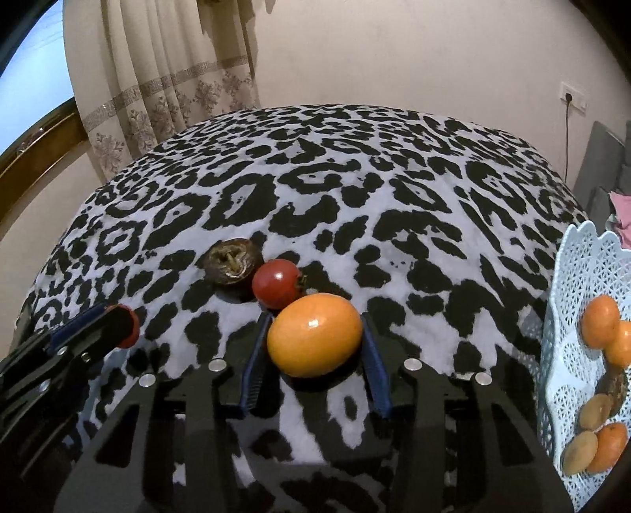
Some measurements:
Which one is more in the foreground, the point at (250, 122) or the point at (322, 311)?
[A] the point at (250, 122) [B] the point at (322, 311)
Answer: B
How far back from the lens is the point at (325, 75)?
[A] 8.3 cm [B] 39.2 cm [C] 85.0 cm [D] 18.1 cm
Answer: C
Okay, how far behind the point at (291, 375) does the point at (475, 185) sit?
[A] 13.9 cm [B] 33.2 cm [C] 9.0 cm [D] 21.5 cm
Answer: C
what is distance between the point at (325, 75) and the point at (322, 311)
[A] 112.3 cm [B] 187.6 cm
Answer: A
Could you estimate how far the point at (193, 263) is from the camera?
[A] 10.3 cm [B] 6.1 cm [C] 29.3 cm [D] 17.3 cm
Answer: D
Estimate the distance that separates the point at (126, 262) and the point at (291, 375).
[A] 42.4 cm [B] 9.2 cm [C] 19.7 cm
Answer: C
Work out how far the point at (193, 263) is from the point at (475, 185).
[A] 16.3 cm [B] 26.4 cm
Answer: B
What's the camera's distance to the point at (126, 262)?
[A] 4.3 cm [B] 38.4 cm [C] 18.5 cm [D] 8.9 cm
Answer: C
